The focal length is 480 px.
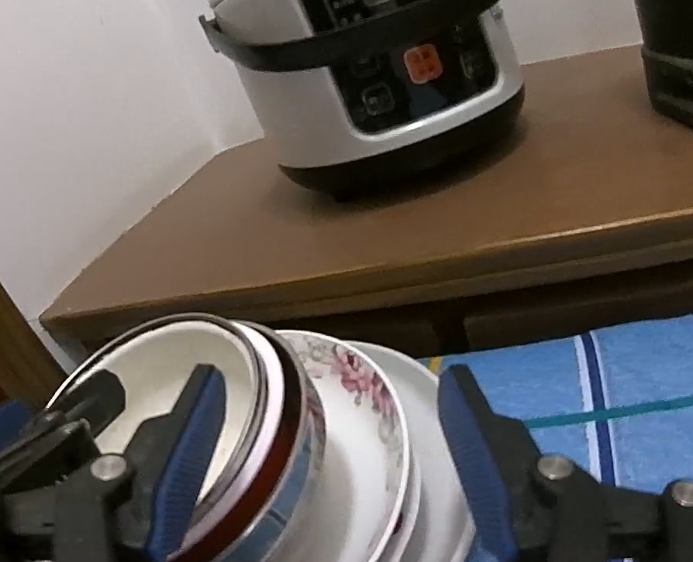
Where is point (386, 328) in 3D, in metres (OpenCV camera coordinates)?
(0.024, 0.028, 0.280)

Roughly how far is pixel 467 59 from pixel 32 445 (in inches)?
11.56

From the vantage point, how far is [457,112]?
27.4 centimetres

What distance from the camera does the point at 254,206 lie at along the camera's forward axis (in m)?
0.411

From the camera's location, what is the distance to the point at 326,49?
0.251 m

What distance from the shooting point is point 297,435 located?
128mm

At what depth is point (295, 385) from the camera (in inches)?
5.50

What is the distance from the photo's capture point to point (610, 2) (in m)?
0.435

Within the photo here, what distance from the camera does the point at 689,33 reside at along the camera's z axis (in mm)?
211

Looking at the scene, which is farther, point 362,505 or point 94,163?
point 94,163

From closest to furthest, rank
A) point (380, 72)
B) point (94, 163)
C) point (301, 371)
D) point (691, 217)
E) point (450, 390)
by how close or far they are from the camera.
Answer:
1. point (450, 390)
2. point (301, 371)
3. point (691, 217)
4. point (380, 72)
5. point (94, 163)

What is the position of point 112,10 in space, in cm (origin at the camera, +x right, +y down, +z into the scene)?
(-30.5, -35.3, 49.4)

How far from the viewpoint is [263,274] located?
29.5cm

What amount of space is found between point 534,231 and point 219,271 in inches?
8.25

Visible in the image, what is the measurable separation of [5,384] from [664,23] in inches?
23.41

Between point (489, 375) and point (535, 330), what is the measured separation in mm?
48

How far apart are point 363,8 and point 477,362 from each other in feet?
0.676

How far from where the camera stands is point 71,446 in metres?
0.108

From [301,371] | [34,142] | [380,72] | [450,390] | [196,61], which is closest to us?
[450,390]

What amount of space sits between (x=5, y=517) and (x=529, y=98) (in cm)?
46.1

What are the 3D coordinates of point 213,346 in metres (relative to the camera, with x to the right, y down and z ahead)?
(-0.049, 0.024, 0.169)

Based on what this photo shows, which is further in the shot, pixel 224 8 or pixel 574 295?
pixel 224 8
